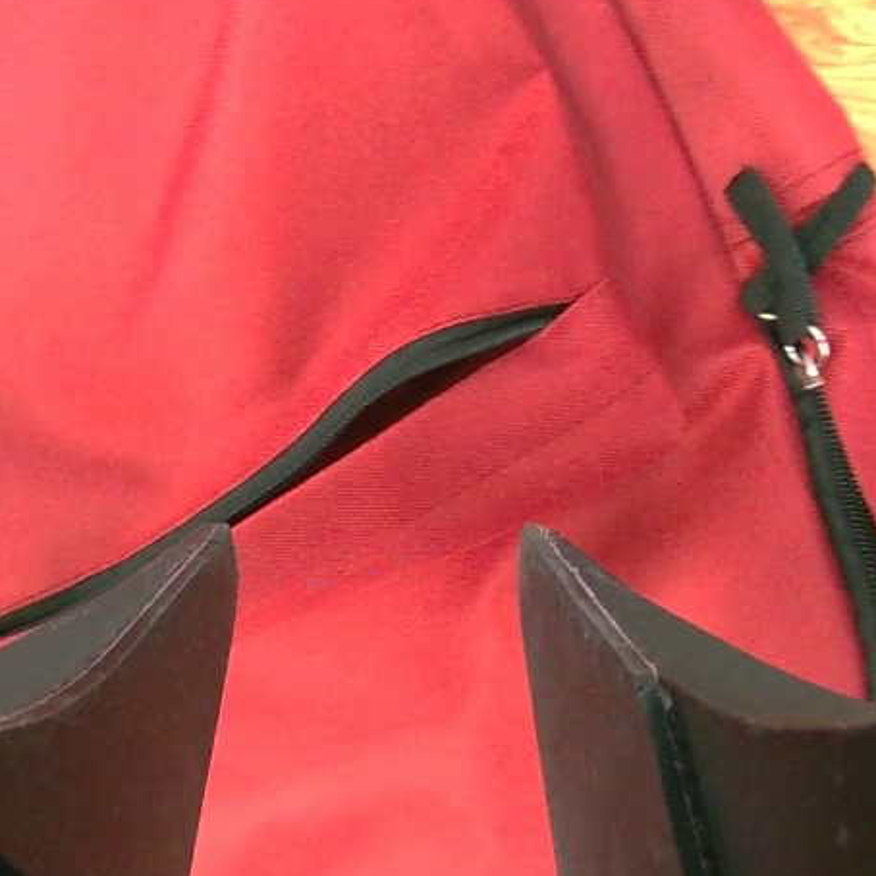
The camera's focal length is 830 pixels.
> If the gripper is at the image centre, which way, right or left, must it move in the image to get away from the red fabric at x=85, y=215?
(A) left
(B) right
(B) right
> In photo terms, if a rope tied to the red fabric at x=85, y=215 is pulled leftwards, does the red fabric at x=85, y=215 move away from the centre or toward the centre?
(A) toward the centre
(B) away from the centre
(B) away from the centre
